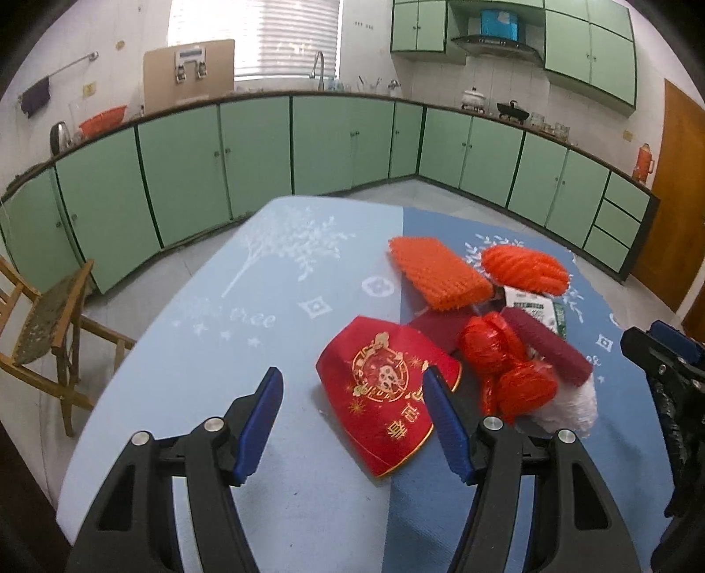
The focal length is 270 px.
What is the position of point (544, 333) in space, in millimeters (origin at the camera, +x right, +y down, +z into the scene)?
(132, 24, 151)

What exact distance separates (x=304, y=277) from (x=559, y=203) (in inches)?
81.26

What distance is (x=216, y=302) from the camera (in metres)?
0.24

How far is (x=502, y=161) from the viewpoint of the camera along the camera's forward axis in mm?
1644

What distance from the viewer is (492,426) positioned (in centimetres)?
6.9

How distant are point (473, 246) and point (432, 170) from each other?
2179 millimetres

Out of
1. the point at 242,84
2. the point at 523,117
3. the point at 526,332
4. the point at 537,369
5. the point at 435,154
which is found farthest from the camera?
the point at 435,154

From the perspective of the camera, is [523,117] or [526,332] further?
[523,117]

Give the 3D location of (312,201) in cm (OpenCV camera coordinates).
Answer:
(-6.7, -16.5, 43.0)

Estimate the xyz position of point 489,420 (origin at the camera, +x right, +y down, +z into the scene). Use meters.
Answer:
(0.044, 0.039, 0.072)

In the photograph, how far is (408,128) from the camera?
188.9 cm

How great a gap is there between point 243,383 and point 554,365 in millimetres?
210

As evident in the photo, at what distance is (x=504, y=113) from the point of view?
1571 millimetres

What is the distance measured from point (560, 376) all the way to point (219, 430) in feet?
0.60

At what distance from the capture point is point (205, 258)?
116.9 centimetres

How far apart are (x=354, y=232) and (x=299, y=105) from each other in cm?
136.9

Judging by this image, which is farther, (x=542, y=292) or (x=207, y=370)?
(x=542, y=292)

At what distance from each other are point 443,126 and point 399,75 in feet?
2.96

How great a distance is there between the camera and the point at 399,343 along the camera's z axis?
16.7cm

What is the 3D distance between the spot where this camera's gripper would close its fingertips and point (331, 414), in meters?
0.05

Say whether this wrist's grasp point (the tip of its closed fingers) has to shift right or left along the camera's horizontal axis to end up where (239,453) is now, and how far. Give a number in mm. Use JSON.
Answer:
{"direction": "left", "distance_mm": 32}

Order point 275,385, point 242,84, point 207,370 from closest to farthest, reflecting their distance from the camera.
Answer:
point 275,385 → point 207,370 → point 242,84

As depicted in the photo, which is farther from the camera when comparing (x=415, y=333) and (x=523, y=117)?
(x=523, y=117)

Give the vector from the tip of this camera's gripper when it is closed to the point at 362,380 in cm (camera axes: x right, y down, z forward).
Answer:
(0.6, 0.9, 1.3)

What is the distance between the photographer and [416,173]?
227.2 cm

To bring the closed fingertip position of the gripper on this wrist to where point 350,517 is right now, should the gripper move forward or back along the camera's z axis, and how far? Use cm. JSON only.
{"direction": "back", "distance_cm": 1.8}

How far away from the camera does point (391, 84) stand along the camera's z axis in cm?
202.1
